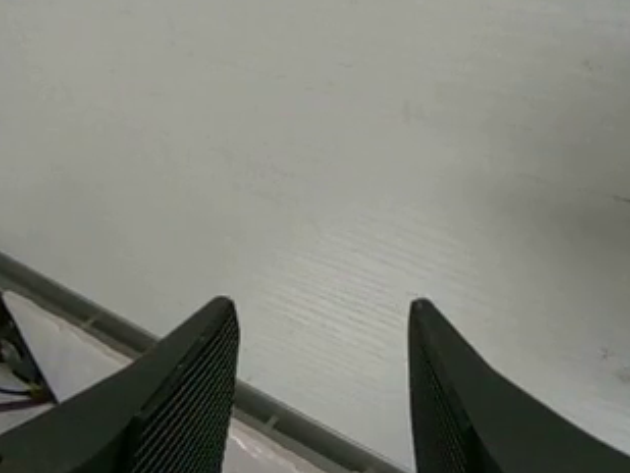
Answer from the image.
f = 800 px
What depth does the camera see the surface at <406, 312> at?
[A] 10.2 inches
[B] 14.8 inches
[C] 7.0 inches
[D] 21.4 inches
A
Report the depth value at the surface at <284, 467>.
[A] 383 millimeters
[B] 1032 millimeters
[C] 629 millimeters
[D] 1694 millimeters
A
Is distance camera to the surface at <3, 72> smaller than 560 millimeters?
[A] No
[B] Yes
B
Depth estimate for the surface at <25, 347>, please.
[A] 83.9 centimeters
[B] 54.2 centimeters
B
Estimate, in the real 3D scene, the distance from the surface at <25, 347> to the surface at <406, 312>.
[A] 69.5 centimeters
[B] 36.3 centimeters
B
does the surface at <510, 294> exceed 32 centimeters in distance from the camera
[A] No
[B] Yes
A
